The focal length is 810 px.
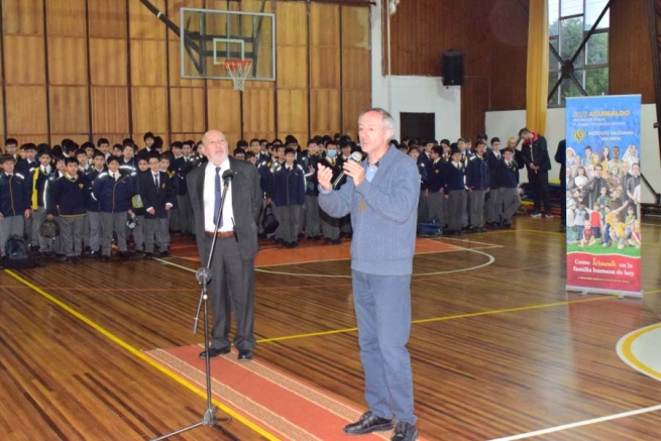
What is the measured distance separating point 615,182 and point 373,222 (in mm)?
5858

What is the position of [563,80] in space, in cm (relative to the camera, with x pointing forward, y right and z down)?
(2316, 663, -399)

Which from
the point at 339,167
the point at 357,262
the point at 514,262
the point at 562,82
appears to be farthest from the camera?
the point at 562,82

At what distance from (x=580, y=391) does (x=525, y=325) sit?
2290 millimetres

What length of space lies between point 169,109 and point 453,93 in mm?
8939

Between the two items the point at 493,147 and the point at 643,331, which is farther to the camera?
the point at 493,147

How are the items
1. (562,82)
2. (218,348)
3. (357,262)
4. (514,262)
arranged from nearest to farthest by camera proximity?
(357,262) → (218,348) → (514,262) → (562,82)

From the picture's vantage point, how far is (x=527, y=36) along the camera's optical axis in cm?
2434

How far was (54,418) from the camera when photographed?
570 cm

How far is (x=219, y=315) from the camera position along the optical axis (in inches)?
286

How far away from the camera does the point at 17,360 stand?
7234 millimetres

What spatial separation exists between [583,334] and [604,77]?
15.5 m

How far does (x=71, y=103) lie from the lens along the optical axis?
62.2ft

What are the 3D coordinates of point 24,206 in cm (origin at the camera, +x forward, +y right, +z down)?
(1277, -479, -22)

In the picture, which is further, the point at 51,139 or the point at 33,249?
the point at 51,139

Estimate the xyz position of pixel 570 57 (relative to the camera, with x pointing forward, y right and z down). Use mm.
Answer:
(23031, 6795, -4625)

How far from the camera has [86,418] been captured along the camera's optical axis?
5699 millimetres

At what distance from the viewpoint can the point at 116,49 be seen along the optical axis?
63.9ft

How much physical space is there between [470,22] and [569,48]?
3.27 metres

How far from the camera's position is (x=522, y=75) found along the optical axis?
2434 centimetres

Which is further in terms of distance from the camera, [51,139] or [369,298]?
[51,139]

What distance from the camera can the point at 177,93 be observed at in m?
20.3

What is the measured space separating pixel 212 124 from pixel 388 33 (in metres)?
5.62
